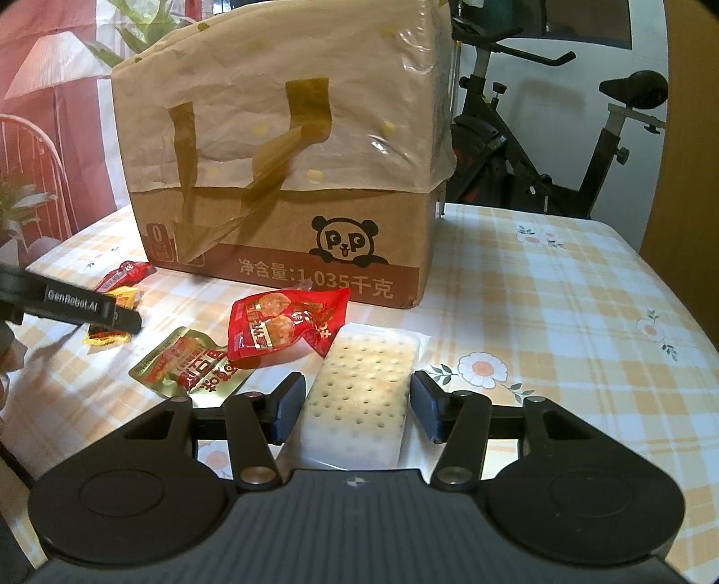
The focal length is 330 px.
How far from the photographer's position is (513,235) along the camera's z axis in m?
0.35

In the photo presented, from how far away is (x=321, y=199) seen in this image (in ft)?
0.69

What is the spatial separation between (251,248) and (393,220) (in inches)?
4.63

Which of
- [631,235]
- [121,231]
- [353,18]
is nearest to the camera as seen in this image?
[353,18]

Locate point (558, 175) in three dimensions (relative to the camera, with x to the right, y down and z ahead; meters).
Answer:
(0.814, -0.491, 1.112)

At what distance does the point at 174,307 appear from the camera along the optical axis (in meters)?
0.26

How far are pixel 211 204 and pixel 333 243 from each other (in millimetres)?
105

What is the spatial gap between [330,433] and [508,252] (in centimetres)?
27.0

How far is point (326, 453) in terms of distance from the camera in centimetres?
11.7

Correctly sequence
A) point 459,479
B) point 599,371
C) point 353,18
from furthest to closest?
point 599,371
point 353,18
point 459,479

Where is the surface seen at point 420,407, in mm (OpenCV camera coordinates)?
(23, 40, 115)

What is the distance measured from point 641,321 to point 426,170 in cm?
22.4

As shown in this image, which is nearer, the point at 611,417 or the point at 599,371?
the point at 611,417

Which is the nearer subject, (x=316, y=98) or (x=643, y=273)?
(x=316, y=98)

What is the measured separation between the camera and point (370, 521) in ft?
0.15

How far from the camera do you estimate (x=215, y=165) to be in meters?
0.22

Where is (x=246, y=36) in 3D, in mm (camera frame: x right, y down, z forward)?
(-70, -166, 157)

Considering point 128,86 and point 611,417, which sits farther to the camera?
point 128,86

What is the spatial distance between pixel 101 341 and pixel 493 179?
1292 millimetres

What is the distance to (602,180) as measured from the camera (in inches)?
30.53

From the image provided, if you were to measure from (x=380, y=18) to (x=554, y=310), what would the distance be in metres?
0.23

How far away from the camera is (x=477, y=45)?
0.84 m

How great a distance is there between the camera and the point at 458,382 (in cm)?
17.9
